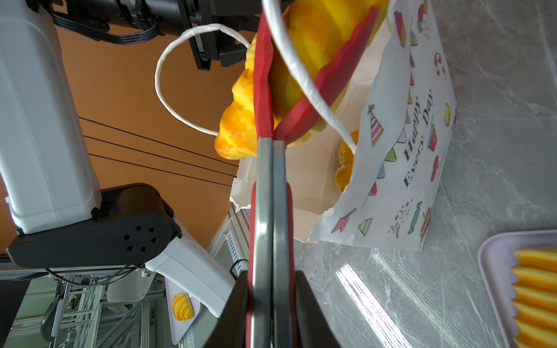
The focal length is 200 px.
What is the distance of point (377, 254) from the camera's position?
1.085 ft

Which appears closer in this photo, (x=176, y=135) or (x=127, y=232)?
(x=127, y=232)

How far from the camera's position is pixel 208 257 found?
0.317 metres

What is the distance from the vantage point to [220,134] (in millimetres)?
124

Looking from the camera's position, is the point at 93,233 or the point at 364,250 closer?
the point at 93,233

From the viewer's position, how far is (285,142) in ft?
0.310

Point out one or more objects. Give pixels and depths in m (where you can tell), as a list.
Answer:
- croissant [238, 126]: 0.116 m
- paper bag [397, 181]

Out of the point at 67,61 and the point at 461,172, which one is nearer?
the point at 461,172

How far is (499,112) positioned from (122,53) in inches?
23.63

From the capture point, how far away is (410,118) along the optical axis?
164 millimetres

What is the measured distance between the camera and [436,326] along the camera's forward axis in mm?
261

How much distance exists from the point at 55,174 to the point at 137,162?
329 millimetres

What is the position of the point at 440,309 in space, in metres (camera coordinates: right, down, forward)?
(0.226, 0.175, 0.262)

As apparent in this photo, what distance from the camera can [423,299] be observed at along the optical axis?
276 mm

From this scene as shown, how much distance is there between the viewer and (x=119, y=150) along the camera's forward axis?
1.460ft

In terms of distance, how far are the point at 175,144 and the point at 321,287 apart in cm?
45.3

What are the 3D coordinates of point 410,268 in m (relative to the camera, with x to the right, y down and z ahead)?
(0.209, 0.139, 0.295)

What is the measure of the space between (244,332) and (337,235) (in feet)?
0.296
